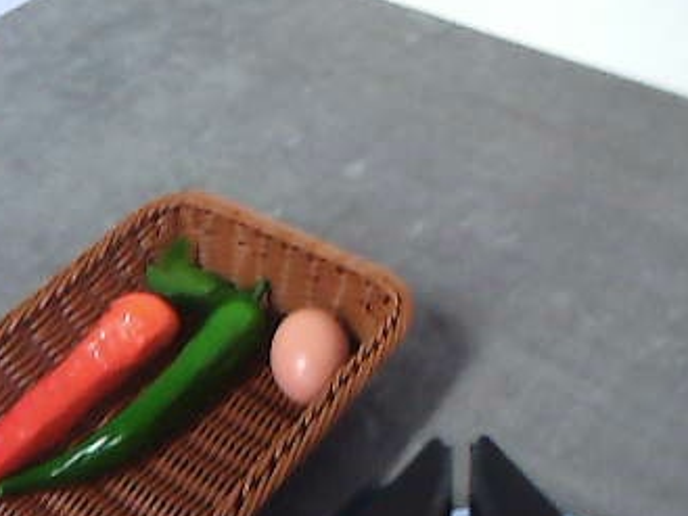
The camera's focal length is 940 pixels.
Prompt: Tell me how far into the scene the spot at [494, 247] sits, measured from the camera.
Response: 0.616 meters

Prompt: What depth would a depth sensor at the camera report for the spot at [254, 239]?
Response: 0.573 meters

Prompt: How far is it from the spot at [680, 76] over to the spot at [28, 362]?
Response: 0.499 meters

